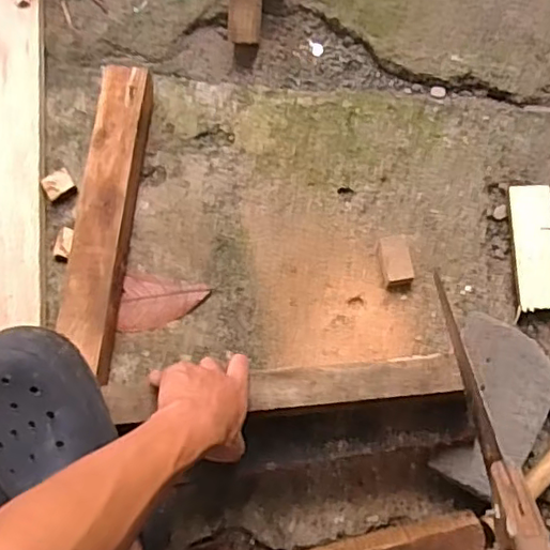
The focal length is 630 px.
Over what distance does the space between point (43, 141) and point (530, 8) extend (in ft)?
2.456

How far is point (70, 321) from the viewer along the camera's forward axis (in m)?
0.807

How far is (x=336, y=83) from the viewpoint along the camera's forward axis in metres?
0.977

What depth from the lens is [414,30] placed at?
965 mm

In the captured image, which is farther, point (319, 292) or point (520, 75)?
point (520, 75)

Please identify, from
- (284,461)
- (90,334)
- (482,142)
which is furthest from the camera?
(482,142)

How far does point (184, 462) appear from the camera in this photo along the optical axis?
471 mm

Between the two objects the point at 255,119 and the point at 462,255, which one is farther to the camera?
the point at 255,119

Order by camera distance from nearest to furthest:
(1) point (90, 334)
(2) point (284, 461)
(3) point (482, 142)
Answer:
(2) point (284, 461), (1) point (90, 334), (3) point (482, 142)

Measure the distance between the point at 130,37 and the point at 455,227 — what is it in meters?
0.558

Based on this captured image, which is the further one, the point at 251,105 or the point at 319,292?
the point at 251,105

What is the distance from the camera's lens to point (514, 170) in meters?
0.884

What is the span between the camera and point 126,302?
0.847 metres

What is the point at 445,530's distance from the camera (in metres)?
0.702

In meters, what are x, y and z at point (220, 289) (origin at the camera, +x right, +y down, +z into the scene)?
(-0.070, 0.020, 0.854)

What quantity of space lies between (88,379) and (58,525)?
28.0cm

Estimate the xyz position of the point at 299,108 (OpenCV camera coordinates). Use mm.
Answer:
(37, -239, 934)

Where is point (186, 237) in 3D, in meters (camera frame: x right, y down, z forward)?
(-0.117, -0.050, 0.879)

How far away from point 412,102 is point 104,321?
53.4cm

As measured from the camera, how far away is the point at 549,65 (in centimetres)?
93.2

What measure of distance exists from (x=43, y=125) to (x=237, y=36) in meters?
0.301

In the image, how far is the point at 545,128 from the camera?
2.965 ft

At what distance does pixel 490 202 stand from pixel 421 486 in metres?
0.401
